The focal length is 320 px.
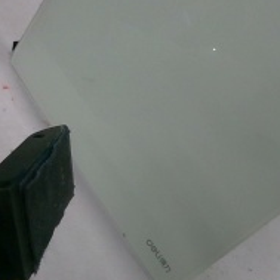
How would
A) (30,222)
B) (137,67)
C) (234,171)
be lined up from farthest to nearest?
(137,67) > (234,171) > (30,222)

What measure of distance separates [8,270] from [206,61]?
0.453ft

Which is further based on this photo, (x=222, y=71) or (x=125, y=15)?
(x=125, y=15)

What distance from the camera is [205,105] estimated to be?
17.3 centimetres

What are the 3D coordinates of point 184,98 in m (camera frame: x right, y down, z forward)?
(0.025, -0.023, 0.180)

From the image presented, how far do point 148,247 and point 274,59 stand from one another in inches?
5.06

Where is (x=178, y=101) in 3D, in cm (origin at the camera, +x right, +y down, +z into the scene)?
(2.2, -2.2, 18.2)

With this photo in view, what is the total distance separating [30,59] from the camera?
0.25 metres

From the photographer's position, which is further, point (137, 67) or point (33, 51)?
point (33, 51)

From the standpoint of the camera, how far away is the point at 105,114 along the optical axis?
8.32 inches

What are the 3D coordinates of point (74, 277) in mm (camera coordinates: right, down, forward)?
(-36, 77, 182)

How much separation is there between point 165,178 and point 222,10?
0.10 meters

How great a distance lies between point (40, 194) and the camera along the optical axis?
0.08 metres

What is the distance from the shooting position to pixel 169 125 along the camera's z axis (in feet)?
0.61

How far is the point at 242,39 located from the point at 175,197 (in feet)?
0.31

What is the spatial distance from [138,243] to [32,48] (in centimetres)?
16.5

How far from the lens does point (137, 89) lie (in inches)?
7.75

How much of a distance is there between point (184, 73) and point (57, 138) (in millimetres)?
107

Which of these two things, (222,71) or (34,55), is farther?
(34,55)

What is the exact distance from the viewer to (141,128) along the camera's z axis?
196mm

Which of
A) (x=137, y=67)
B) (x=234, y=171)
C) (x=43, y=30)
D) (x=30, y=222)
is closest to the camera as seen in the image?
(x=30, y=222)

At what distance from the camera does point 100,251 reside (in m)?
0.20

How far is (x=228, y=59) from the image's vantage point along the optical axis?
165 mm
